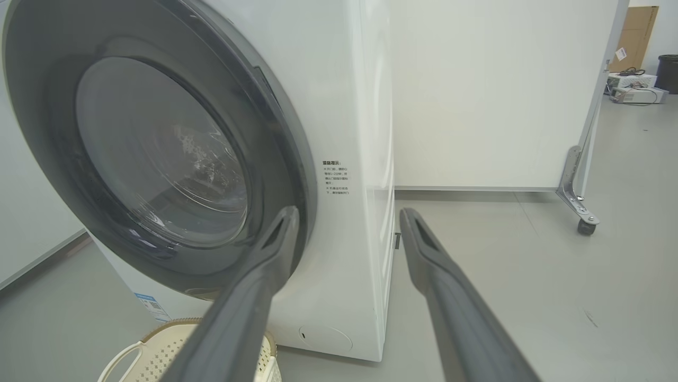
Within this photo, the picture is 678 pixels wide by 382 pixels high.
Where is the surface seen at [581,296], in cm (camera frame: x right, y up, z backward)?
(56.4, -24.6, -57.7)

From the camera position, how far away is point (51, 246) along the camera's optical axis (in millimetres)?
795

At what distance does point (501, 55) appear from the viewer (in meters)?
0.675

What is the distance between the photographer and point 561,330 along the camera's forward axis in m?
0.519

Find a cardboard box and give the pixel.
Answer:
(635, 32)

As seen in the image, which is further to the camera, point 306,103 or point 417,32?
point 417,32

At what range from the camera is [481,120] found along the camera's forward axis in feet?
2.507

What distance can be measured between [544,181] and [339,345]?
31.70 inches

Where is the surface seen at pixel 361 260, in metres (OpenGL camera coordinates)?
(0.033, -0.096, -0.353)

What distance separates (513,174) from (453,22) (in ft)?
1.621

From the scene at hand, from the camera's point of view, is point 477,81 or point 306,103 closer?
point 306,103

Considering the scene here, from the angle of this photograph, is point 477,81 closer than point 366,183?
No

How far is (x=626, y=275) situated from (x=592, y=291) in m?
0.116

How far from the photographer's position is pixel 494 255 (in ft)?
2.331

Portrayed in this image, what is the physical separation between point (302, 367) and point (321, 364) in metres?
0.039

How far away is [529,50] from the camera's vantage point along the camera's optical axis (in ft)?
2.156

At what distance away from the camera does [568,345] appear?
494mm

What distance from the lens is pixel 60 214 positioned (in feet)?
2.633
